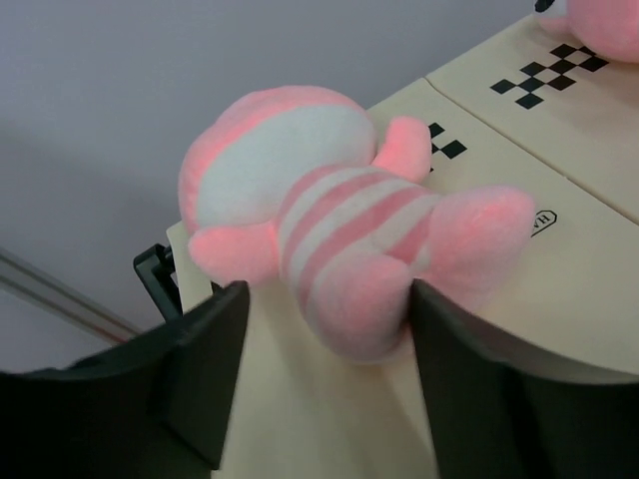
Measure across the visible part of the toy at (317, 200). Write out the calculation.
Real span ~ 15.1 cm
Edge pixels: (203, 133), (484, 299)
Span in pixels = sqrt((484 - 203)**2 + (299 - 133)**2) = 326 px
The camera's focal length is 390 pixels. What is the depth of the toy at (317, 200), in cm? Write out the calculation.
Depth = focal length * real span / span in pixels = 390 * 15.1 / 326 = 18.1 cm
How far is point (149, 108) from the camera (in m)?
0.43
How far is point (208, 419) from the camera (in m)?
0.10
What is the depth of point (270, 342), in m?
0.21
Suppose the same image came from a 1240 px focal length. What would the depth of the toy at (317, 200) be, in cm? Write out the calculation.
Depth = focal length * real span / span in pixels = 1240 * 15.1 / 326 = 57.4 cm
